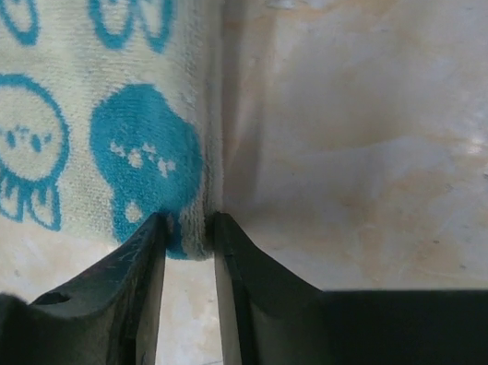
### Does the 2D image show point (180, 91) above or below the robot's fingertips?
above

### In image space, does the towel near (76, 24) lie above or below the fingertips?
above

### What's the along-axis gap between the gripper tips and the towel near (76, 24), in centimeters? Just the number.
4.7

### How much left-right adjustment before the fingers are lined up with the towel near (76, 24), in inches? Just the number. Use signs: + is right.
-1.6

